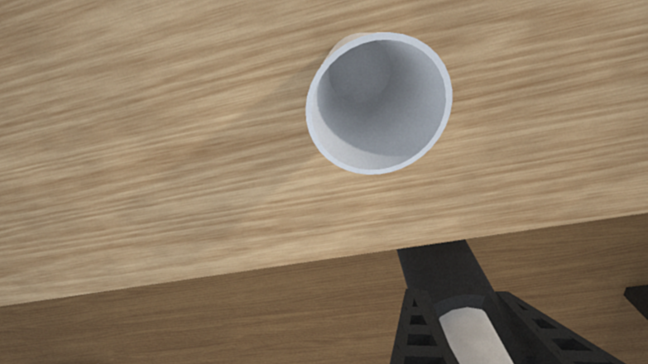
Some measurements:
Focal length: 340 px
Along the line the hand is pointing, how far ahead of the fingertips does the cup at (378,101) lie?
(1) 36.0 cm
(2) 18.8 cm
(2)
